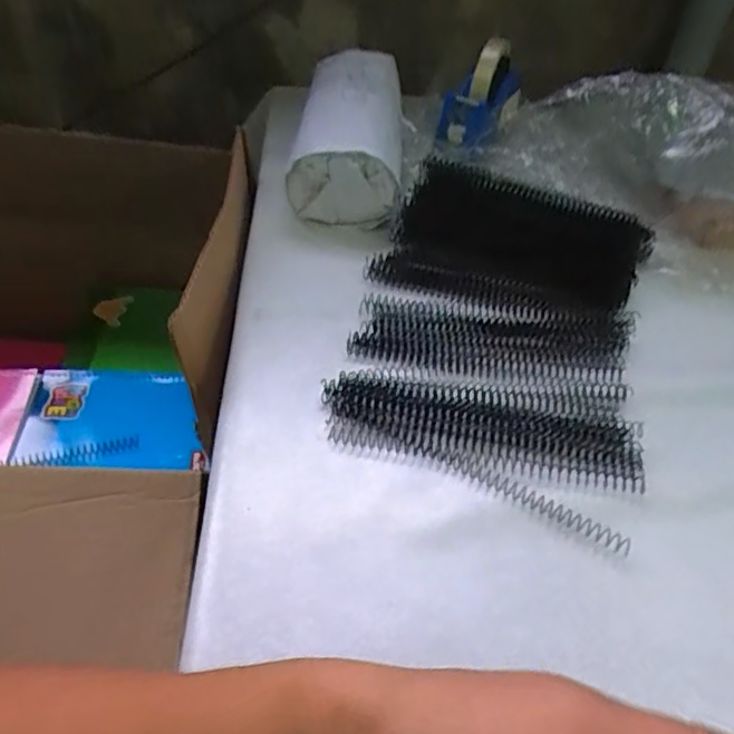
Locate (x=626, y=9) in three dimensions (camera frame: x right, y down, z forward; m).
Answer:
(0.379, -0.522, 0.927)

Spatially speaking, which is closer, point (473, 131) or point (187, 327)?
point (187, 327)

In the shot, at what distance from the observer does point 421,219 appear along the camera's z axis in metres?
0.62

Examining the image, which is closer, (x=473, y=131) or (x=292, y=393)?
(x=292, y=393)

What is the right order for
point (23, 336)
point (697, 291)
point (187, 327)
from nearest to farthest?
point (187, 327) → point (697, 291) → point (23, 336)

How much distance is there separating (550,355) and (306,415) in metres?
0.21

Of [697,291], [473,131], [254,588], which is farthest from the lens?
[473,131]

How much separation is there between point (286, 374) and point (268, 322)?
0.216 feet

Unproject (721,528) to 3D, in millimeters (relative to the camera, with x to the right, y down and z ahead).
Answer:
(238, 108, 426)

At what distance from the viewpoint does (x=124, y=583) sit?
0.54 m

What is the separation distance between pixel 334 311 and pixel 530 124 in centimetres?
30.1

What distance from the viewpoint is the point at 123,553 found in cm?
54.0

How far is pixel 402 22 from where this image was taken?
911 mm

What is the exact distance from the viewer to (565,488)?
437 millimetres

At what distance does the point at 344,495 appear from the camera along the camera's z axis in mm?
418

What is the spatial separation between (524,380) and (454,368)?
0.182 feet

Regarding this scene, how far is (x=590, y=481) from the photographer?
44.1cm

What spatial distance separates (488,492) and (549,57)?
2.618 ft

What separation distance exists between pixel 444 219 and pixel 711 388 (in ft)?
0.93

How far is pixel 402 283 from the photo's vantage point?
577 millimetres

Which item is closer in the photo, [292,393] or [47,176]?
[292,393]

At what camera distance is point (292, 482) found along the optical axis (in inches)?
16.43

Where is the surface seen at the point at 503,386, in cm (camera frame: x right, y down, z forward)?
(10.6, 1.5, 49.3)
